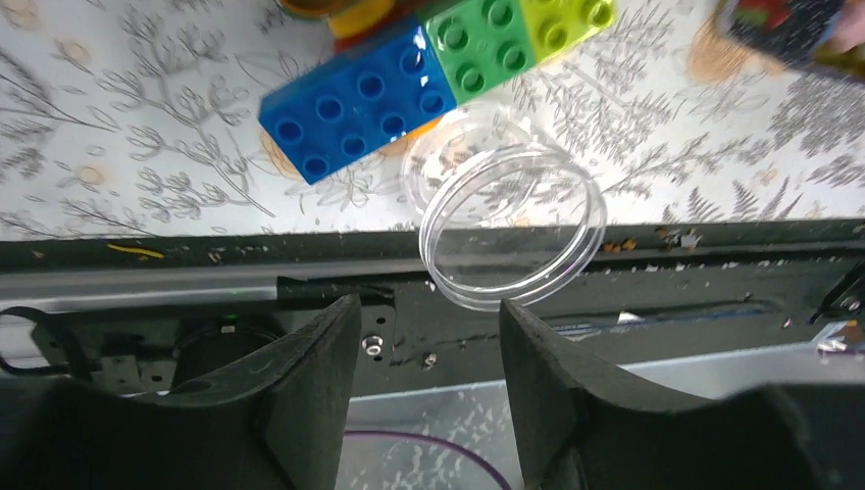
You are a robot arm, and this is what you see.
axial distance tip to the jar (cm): 10
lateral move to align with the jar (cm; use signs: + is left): -4
